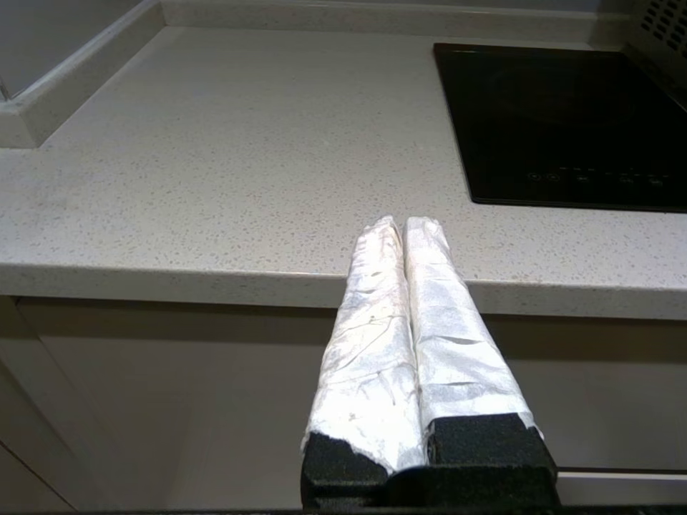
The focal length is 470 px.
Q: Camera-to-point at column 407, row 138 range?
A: It's about 55.1 centimeters away.
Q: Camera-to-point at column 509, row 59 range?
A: It's about 73.9 centimeters away.
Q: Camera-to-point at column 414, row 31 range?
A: It's about 82.9 centimeters away.
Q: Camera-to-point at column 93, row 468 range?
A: It's about 75.5 centimeters away.
